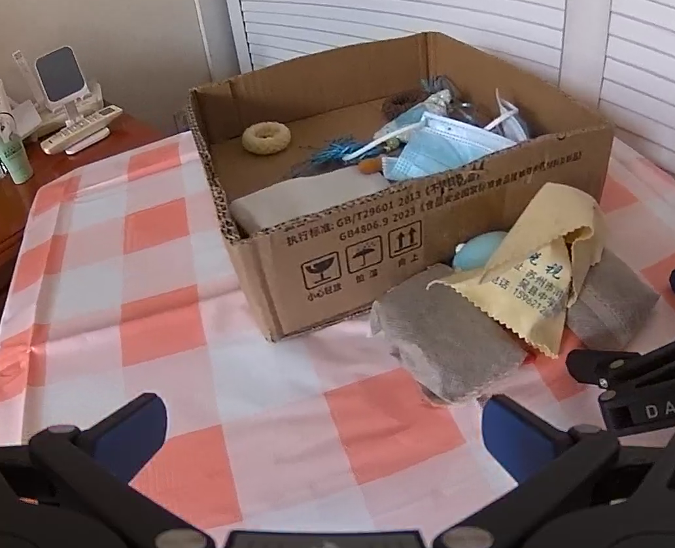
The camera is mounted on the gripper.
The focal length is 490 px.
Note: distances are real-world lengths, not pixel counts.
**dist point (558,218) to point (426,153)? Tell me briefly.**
approx 12.5 cm

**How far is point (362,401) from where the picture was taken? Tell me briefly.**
It's about 24.4 cm away.

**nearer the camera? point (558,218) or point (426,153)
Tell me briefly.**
Point (558,218), by the look of it.

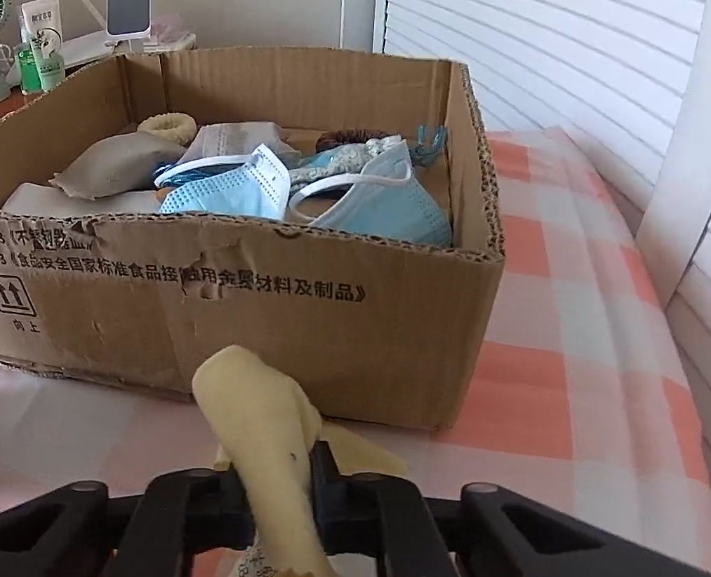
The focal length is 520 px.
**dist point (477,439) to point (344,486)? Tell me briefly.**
approx 9.8 cm

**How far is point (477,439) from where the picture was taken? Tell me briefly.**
It's about 18.1 cm away.

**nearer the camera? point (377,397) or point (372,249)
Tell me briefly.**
Point (372,249), by the look of it.

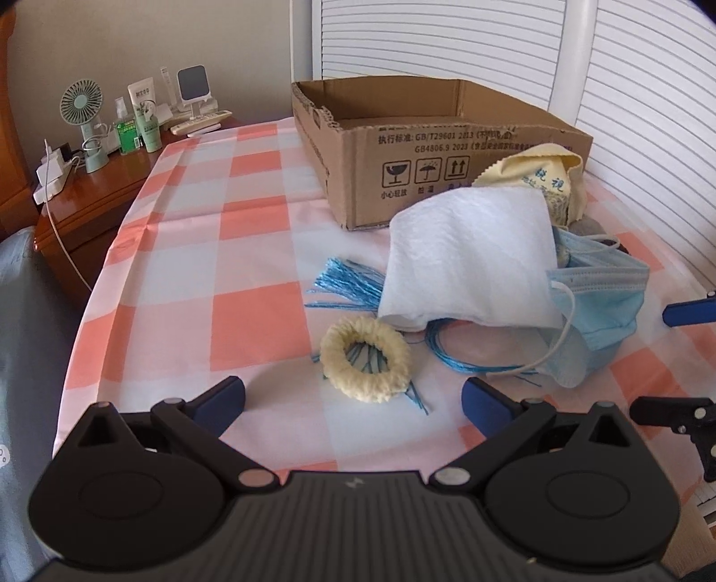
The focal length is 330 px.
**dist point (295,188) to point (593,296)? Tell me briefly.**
approx 25.0 cm

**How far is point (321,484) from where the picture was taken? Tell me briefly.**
It's about 5.8 cm away.

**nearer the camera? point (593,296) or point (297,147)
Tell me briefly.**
Point (593,296), by the look of it.

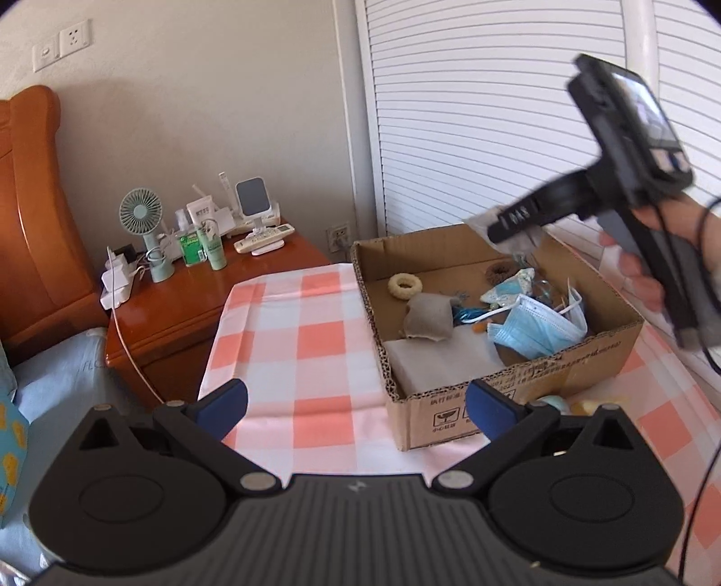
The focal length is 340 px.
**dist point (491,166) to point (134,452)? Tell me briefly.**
approx 71.6 cm

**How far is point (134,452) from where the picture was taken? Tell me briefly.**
It's about 6.1 cm away.

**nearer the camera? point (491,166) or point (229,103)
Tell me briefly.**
Point (491,166), by the look of it.

